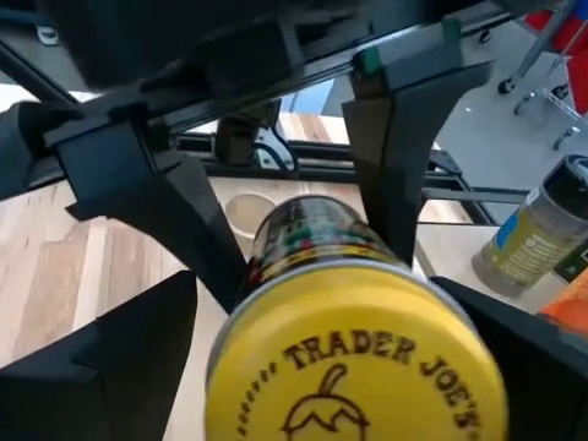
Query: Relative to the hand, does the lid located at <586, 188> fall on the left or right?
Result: The lid located at <586, 188>? right.
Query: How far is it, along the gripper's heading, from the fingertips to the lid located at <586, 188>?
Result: 0.136 m.
